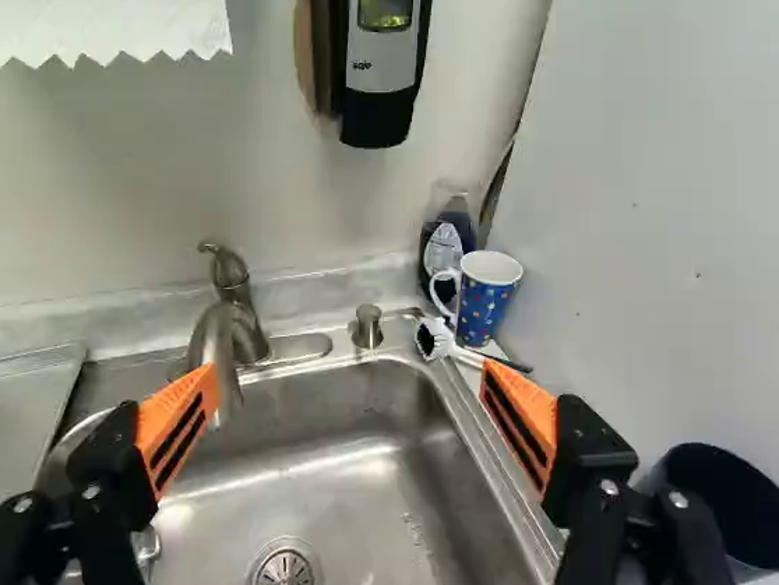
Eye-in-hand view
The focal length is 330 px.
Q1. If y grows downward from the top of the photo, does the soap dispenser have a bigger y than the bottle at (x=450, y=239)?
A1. no

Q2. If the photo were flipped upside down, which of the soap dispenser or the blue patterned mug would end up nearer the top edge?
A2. the blue patterned mug

